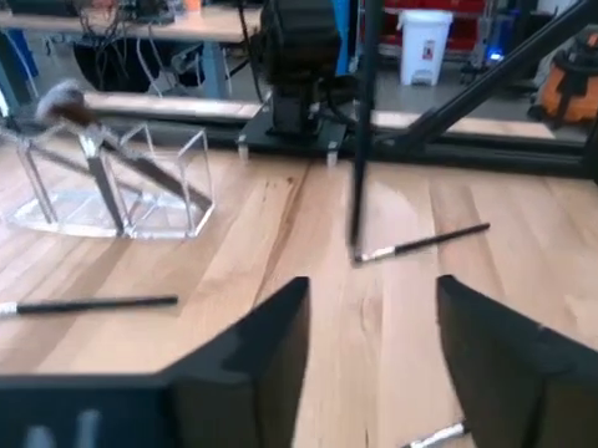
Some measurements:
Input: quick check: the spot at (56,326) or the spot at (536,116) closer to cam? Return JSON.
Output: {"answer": "spot at (56,326)"}
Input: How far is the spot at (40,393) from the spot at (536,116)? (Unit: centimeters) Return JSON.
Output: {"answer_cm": 346.9}
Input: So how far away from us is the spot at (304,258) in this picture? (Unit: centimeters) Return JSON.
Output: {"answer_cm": 33.7}
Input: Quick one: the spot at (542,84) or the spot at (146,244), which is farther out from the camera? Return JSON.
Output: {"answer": "spot at (542,84)"}
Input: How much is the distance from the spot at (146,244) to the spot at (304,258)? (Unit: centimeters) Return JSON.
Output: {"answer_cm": 13.8}
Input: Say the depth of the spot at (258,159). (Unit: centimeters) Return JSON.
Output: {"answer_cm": 49.3}
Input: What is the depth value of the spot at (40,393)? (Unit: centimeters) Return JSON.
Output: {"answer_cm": 3.7}
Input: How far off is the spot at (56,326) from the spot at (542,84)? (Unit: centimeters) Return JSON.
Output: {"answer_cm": 352.7}
